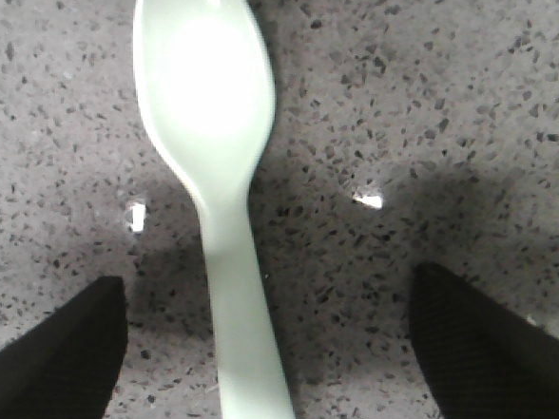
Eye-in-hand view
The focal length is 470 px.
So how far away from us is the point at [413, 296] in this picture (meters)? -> 0.113
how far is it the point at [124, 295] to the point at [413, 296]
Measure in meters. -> 0.066
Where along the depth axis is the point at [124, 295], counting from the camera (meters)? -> 0.106
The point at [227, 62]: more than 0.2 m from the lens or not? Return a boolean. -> False
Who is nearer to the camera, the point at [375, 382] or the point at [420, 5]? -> point at [420, 5]
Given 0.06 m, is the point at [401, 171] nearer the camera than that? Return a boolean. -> False
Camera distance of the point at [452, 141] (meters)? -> 0.119
